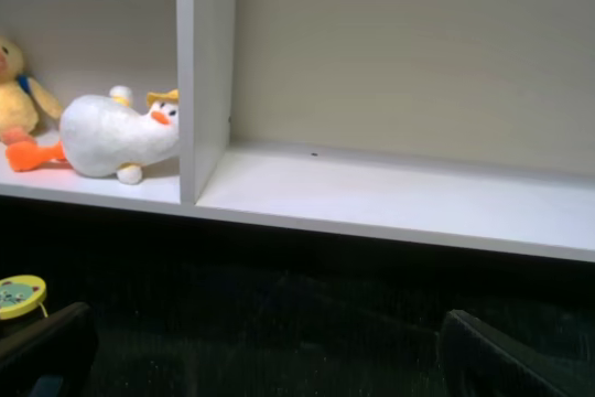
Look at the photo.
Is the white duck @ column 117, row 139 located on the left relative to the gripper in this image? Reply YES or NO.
YES

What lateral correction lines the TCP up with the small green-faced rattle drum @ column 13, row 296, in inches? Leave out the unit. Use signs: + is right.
-8.8

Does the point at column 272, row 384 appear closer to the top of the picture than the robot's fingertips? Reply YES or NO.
NO

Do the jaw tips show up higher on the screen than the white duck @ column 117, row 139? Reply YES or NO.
NO

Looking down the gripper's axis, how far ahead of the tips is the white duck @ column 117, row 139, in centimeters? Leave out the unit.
21.2

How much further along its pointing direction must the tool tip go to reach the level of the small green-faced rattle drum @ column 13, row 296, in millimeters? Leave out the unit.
123

